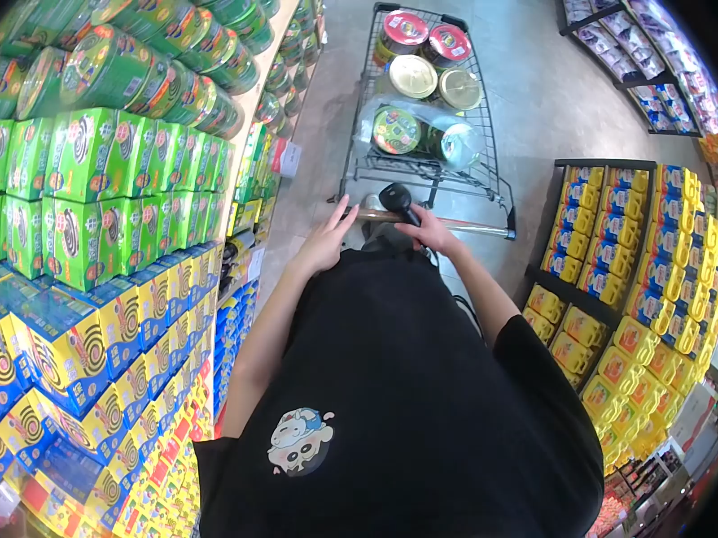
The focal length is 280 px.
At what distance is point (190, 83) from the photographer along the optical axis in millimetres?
377

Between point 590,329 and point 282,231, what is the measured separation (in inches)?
71.74

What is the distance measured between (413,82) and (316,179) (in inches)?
35.57

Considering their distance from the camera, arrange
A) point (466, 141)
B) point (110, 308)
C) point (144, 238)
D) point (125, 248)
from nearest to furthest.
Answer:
point (110, 308) → point (125, 248) → point (144, 238) → point (466, 141)

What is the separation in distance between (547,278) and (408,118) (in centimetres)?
153.2

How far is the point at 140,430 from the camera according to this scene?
370 millimetres

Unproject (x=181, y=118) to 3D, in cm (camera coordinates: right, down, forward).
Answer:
(-36.0, -32.3, 42.5)

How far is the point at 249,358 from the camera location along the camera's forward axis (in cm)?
39.5

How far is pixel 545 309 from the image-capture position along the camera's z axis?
1.42 m

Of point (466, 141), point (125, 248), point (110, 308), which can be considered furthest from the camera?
point (466, 141)

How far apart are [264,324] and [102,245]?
30.7cm

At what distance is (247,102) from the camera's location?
65.3cm

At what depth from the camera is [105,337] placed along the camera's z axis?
27.0 centimetres

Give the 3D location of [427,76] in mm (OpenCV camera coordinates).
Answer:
(211, -556, 641)

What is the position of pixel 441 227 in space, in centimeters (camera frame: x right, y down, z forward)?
(17.0, -8.6, 55.0)

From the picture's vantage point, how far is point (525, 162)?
155.0 centimetres

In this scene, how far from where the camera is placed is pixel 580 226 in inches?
49.66

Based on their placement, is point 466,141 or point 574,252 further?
point 574,252

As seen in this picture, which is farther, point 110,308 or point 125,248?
point 125,248

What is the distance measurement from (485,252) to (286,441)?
2.02 m

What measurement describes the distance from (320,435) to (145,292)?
39.4 cm

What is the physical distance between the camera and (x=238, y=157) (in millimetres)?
703

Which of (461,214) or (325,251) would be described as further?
(461,214)
